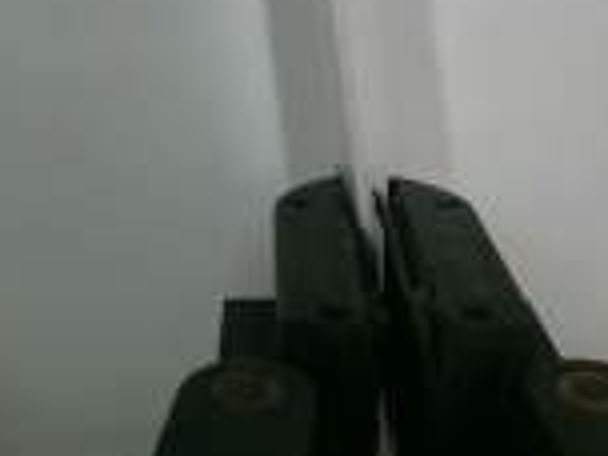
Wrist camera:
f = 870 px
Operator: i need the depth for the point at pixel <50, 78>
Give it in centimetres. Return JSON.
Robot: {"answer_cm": 16.5}
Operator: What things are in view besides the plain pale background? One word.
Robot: Gripper
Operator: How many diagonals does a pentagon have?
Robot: Five
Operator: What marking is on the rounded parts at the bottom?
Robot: Brownish rings
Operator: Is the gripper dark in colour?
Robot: Yes, it's nearly black.
